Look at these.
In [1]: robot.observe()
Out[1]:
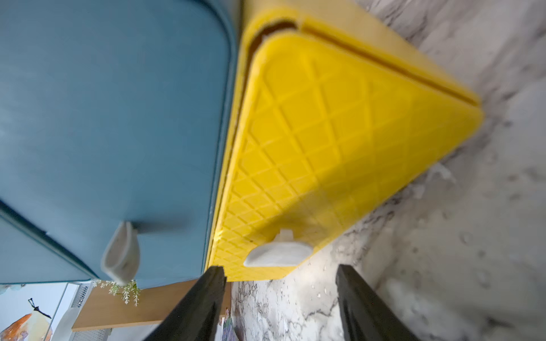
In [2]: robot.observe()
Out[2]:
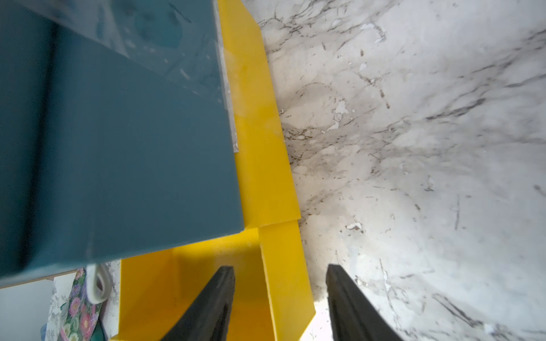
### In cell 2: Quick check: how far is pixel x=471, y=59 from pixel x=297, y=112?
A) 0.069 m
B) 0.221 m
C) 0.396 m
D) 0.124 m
D

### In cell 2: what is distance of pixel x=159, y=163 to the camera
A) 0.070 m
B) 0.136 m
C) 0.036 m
A

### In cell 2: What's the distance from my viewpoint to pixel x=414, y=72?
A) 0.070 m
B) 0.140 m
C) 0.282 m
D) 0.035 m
B

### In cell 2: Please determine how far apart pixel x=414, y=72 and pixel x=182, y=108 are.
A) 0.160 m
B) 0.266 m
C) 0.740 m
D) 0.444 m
A

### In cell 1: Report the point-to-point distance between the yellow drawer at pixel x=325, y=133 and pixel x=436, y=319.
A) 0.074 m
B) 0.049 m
A

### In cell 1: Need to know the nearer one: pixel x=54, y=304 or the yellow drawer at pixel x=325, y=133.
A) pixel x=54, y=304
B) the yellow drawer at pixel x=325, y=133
B

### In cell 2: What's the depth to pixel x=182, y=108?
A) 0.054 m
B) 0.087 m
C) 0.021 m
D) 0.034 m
B

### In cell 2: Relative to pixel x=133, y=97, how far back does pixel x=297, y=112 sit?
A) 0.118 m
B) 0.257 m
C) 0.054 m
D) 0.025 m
A

